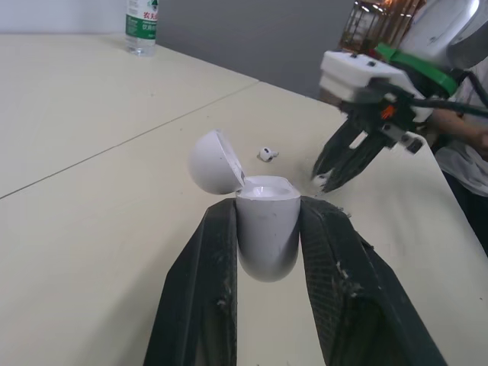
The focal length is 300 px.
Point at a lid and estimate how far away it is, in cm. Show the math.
Pixel: (214, 165)
Edge pixels: (200, 138), (227, 193)
Span in pixels = √((227 − 200)² + (193 − 138)²) = 61 px
Real span ≈ 1.9 cm
Distance = focal length × real span ÷ span in pixels = 300 × 1.9 ÷ 61 = 9.3 cm
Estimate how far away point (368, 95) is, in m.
0.213
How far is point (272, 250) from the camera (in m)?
0.087
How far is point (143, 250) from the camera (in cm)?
20.6
